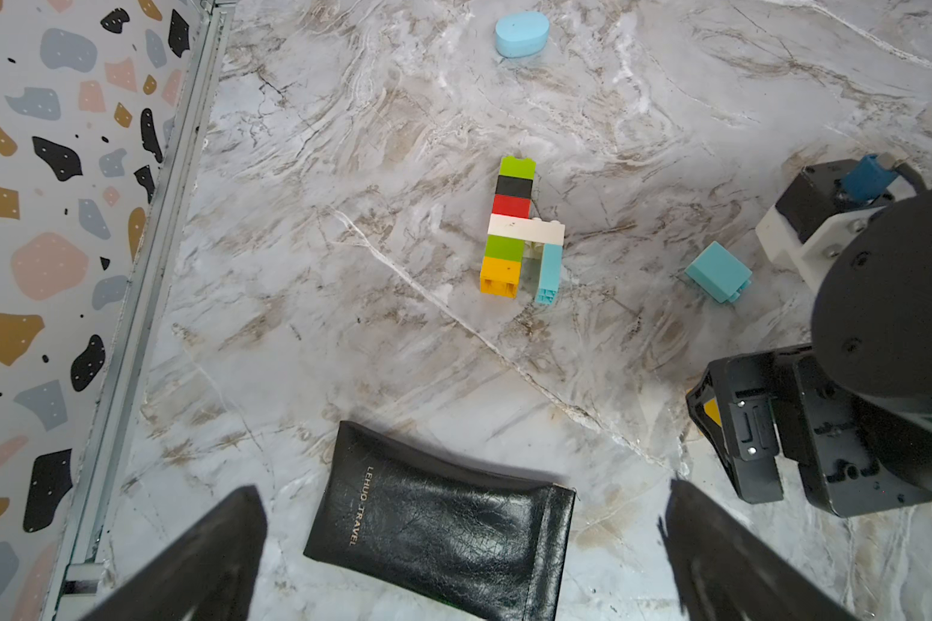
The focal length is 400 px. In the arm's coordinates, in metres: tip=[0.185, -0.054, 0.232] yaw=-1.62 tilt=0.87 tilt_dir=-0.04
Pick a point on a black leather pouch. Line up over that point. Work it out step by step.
Black leather pouch: at (456, 532)
Going straight down, the gripper lands at: (467, 474)
Error right in the picture: about -0.007 m
Error up in the picture: about -0.033 m
Picture right, in the arm's axes = (cos(yaw), sin(yaw)) = (cos(-1.62), sin(-1.62)) = (-0.049, -0.999)
Picture up, in the arm's axes = (-sin(yaw), cos(yaw)) = (0.999, -0.049)
Move = error right * picture right + error up * picture up = -0.007 * (-0.049, -0.999) + (-0.033) * (0.999, -0.049) = (-0.033, 0.009) m
Target = tip + move = (0.185, -0.054) + (-0.033, 0.009) = (0.152, -0.045) m
Length of the move = sqrt((-0.033)^2 + 0.009^2) = 0.034 m
Lined up to begin with (within 0.02 m)? 0.034 >= 0.02, so no
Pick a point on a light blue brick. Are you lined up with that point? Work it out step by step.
Light blue brick: at (717, 269)
Going straight down, the gripper lands at: (467, 474)
Error right in the picture: about 0.213 m
Error up in the picture: about 0.149 m
Picture right, in the arm's axes = (cos(yaw), sin(yaw)) = (cos(-1.62), sin(-1.62)) = (-0.049, -0.999)
Picture up, in the arm's axes = (-sin(yaw), cos(yaw)) = (0.999, -0.049)
Move = error right * picture right + error up * picture up = 0.213 * (-0.049, -0.999) + 0.149 * (0.999, -0.049) = (0.138, -0.220) m
Target = tip + move = (0.185, -0.054) + (0.138, -0.220) = (0.323, -0.274) m
Length of the move = sqrt(0.138^2 + (-0.220)^2) = 0.260 m
Lined up (within 0.02 m)? 0.260 >= 0.02, so no
